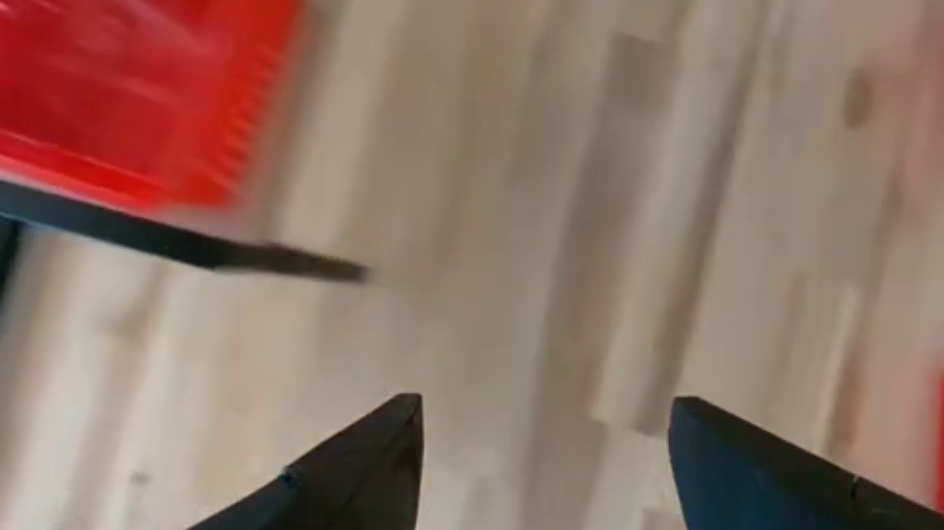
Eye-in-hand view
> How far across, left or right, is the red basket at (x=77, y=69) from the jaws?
Should be 17.4 centimeters left.
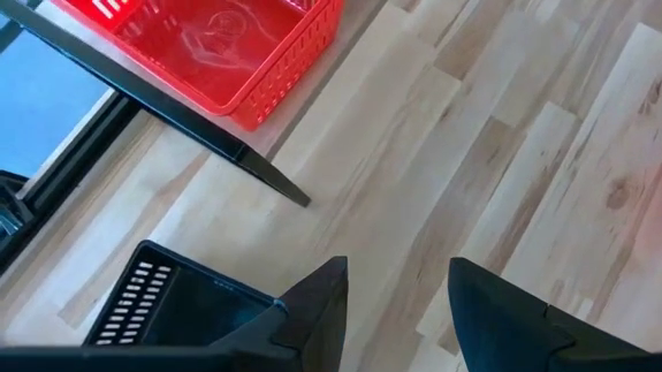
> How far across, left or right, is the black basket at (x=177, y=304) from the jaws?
Should be 19.4 centimeters left.
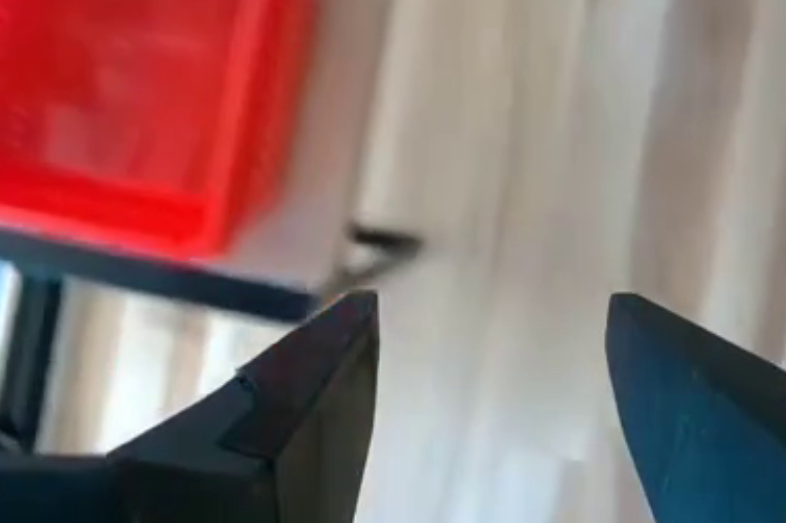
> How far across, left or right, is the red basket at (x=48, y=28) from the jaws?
Should be 15.8 centimeters left.
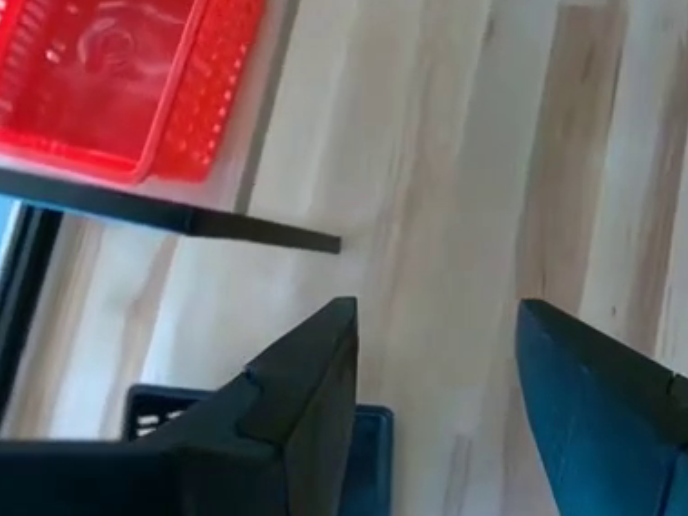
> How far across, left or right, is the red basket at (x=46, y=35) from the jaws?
Should be 17.3 centimeters left.
